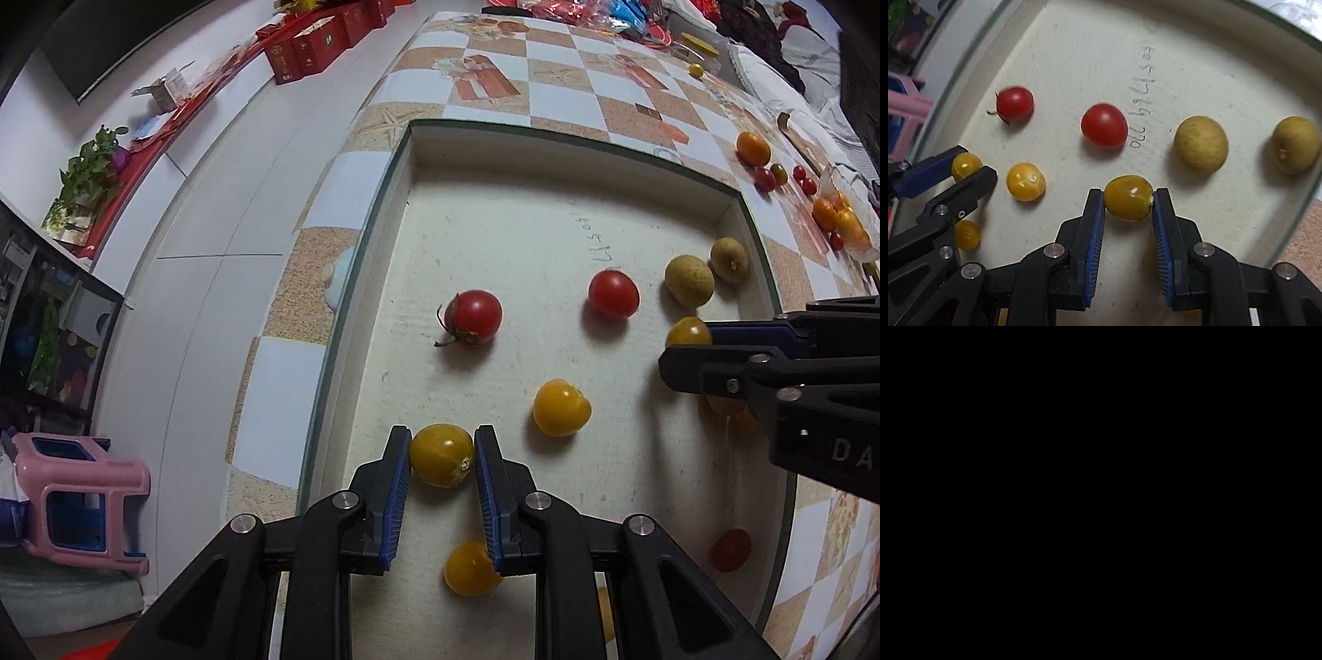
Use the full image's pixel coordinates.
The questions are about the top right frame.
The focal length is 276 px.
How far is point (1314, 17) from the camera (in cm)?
13.6
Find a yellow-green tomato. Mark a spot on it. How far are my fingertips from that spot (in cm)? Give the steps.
Where the fingertips would meet: pixel (1129, 204), depth ≈ 12.9 cm
Yellow-green tomato: pixel (1128, 197), depth ≈ 11.4 cm
Ahead = object depth - fingertip depth = 11.4 - 12.9 = -1.5 cm
Right of the fingertips ≈ 0.0 cm
Down from the fingertips ≈ -0.8 cm
Distance = sqrt(ahead^2 + right^2 + down^2) = sqrt((-1.5)^2 + 0.0^2 + (-0.8)^2) = 1.7 cm
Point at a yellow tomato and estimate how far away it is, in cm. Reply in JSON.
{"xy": [1026, 181], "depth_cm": 14.1}
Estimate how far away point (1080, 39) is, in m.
0.172
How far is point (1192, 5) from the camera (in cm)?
14.1
